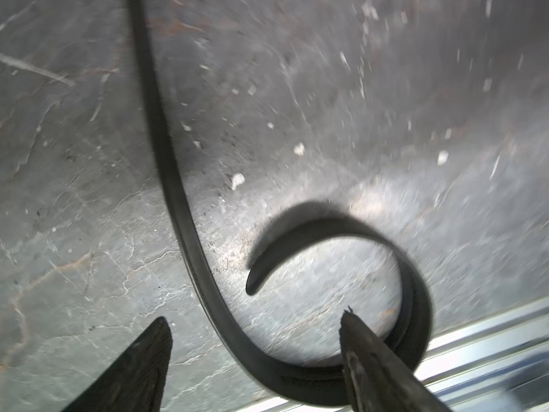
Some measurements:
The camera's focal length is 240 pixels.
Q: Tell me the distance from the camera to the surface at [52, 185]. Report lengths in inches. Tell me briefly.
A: It's about 6.4 inches away.
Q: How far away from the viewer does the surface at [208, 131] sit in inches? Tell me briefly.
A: 6.6 inches from the camera.
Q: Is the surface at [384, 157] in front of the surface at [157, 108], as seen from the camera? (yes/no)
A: no
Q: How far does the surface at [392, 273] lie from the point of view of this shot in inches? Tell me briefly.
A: Roughly 8.4 inches from the viewpoint.
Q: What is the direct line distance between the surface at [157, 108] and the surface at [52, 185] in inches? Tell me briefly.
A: About 3.8 inches, straight-line.
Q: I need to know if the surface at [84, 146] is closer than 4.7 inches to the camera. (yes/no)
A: no
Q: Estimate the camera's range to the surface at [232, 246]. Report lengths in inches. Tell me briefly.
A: 7.5 inches, roughly.
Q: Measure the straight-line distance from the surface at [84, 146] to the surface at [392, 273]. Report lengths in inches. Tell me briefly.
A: 10.2 inches or so.
